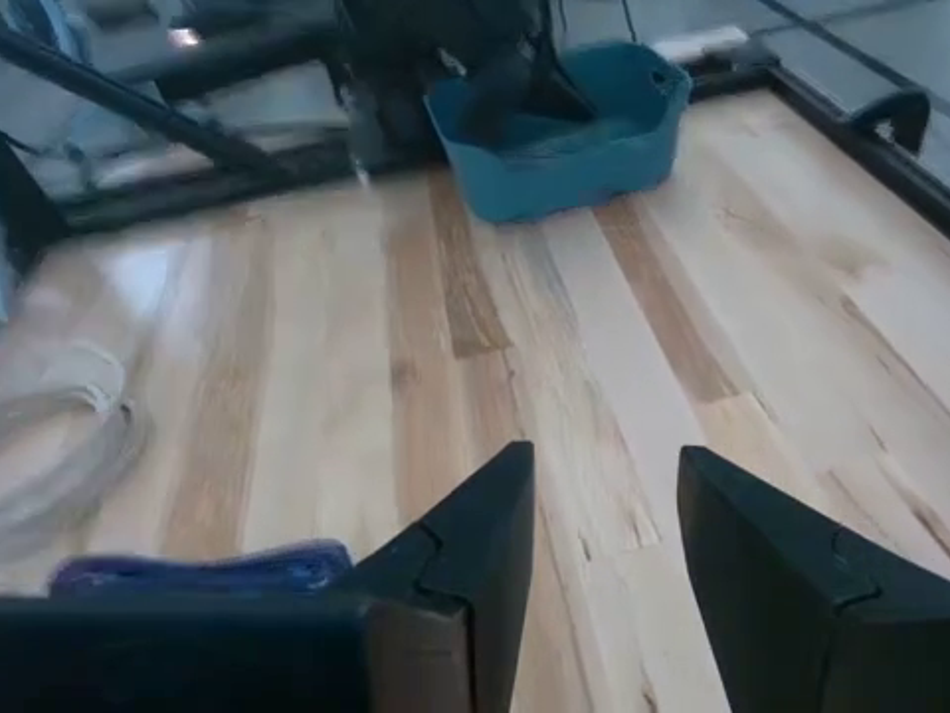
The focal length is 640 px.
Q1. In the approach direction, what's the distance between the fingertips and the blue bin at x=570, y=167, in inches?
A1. 16.9 inches in the pointing direction.

